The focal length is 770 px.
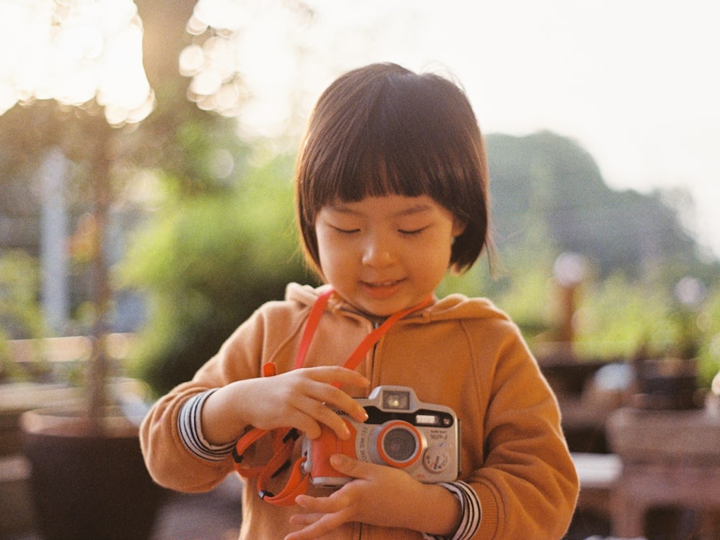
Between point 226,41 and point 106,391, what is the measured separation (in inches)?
37.5

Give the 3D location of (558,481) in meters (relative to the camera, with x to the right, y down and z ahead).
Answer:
(0.20, 0.21, 0.77)

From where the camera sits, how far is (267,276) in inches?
123

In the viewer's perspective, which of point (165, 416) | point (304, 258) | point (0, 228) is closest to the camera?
point (165, 416)

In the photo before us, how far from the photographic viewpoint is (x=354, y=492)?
69 centimetres

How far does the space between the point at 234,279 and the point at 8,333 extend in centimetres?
94

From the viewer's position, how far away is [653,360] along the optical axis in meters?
2.85

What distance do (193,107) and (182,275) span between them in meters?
1.41

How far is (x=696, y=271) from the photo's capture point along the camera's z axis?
3920mm

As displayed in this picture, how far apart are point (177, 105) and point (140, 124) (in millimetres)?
108

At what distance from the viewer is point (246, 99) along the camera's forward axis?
200cm

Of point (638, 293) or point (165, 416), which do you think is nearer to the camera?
point (165, 416)

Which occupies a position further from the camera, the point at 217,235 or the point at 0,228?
the point at 0,228

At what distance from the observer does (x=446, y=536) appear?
0.74m

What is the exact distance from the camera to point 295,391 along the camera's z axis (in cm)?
72

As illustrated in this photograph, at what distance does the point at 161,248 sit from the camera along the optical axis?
10.9 feet

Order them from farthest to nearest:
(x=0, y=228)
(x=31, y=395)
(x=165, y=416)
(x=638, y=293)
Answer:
(x=0, y=228), (x=638, y=293), (x=31, y=395), (x=165, y=416)

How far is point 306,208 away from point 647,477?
138 cm

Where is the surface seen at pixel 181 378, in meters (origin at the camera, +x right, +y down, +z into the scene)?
(-0.74, 0.45, 3.20)

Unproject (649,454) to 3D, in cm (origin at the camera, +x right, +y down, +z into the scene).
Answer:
(70, 44, 185)

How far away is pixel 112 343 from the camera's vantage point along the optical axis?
4029 millimetres

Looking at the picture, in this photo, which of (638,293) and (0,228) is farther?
(0,228)

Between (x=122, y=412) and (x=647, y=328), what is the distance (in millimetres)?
2012
